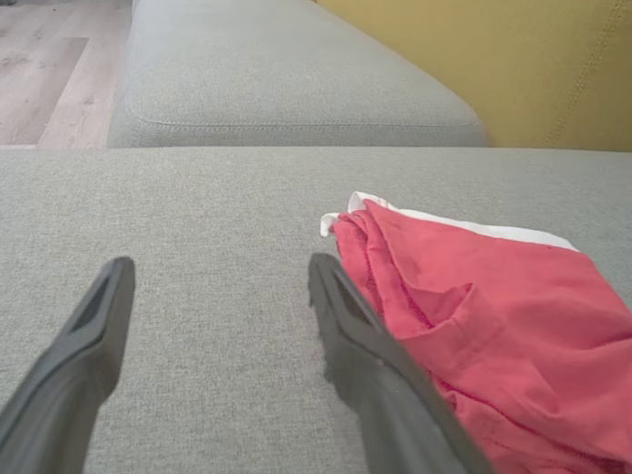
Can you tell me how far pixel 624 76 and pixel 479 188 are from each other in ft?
1.233

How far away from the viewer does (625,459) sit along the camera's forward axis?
0.563 feet

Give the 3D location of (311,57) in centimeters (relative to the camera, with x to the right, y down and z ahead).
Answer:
(-0.8, -30.0, 74.4)

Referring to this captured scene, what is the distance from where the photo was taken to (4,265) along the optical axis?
24.2 centimetres

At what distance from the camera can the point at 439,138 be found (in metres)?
0.676

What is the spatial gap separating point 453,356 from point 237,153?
0.304m

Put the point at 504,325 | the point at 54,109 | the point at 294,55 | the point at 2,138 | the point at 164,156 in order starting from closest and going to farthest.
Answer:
the point at 504,325 < the point at 164,156 < the point at 294,55 < the point at 2,138 < the point at 54,109

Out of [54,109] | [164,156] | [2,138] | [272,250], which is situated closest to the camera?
[272,250]

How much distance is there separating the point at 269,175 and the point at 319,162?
0.061 m

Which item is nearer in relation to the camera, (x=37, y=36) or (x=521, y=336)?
(x=521, y=336)

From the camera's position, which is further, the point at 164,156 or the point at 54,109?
the point at 54,109

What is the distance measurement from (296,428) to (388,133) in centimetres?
51.0

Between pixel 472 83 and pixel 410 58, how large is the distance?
8.50 inches

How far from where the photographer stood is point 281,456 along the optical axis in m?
0.191

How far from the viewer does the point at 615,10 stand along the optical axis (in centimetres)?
59.9

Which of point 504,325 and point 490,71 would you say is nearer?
point 504,325

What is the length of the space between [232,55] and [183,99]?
0.176 meters

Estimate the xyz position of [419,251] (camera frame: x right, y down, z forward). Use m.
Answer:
(0.050, 0.007, 0.233)

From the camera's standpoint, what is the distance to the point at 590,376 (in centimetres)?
19.9

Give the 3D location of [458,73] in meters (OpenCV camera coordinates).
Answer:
(0.244, -0.286, 0.830)

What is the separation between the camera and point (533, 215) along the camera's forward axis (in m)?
0.382

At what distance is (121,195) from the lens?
324 millimetres

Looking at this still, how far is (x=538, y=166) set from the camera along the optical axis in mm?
482
